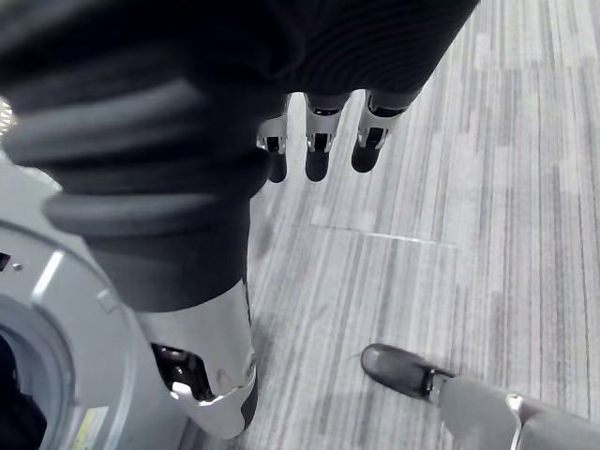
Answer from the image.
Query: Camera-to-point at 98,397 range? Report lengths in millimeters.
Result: 368
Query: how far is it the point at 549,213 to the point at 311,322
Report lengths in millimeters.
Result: 518
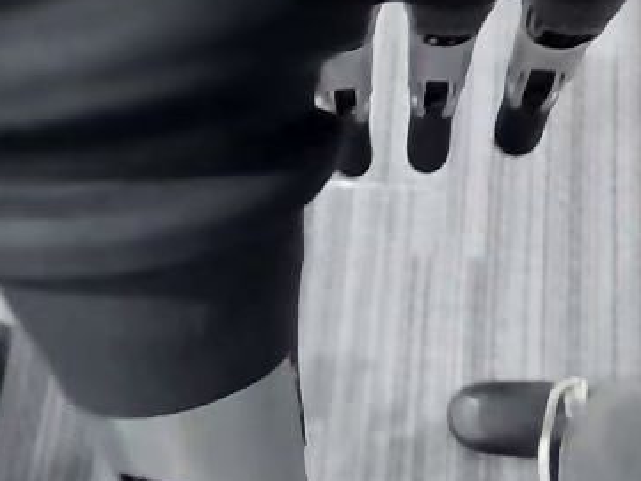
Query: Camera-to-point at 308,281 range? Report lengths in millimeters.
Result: 596
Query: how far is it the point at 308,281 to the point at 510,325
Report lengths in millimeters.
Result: 222
